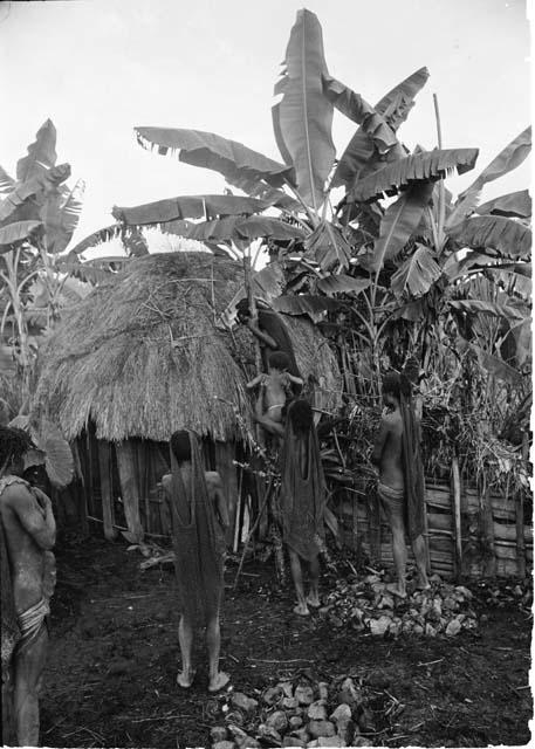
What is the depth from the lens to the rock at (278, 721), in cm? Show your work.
Edge pixels: (278, 710), (278, 733)
True span parallel to the image plane ~ 13.7 cm
Span in pixels = 733 - 710 = 23 px
Focal length ~ 600 px
Depth = focal length * true span / span in pixels = 600 * 13.7 / 23 = 357.4 cm
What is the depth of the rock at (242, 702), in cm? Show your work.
Edge pixels: (230, 695), (256, 709)
True span parallel to the image plane ~ 18.0 cm
Span in pixels = sqrt((256 - 230)**2 + (709 - 695)**2) = 30 px
Depth = focal length * true span / span in pixels = 600 * 18.0 / 30 = 360.0 cm
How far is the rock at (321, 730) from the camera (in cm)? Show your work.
Edge pixels: (307, 729), (335, 729)
True span parallel to the image plane ~ 15.8 cm
Span in pixels = 335 - 307 = 28 px
Depth = focal length * true span / span in pixels = 600 * 15.8 / 28 = 338.6 cm
